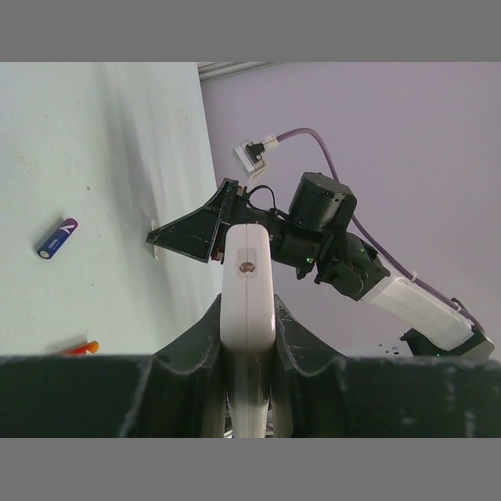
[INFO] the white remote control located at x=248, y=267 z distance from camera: 11.1 cm
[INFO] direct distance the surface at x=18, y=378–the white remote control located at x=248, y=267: 8.3 cm
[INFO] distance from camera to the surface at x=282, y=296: 86.5 cm
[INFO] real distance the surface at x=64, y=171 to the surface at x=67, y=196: 2.2 cm
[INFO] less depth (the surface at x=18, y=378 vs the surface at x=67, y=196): the surface at x=18, y=378
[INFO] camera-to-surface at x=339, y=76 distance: 81.2 cm
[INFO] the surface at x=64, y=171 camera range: 26.0 cm
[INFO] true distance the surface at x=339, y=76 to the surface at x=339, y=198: 63.1 cm
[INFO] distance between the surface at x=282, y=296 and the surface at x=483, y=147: 62.9 cm
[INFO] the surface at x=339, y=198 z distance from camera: 35.2 cm
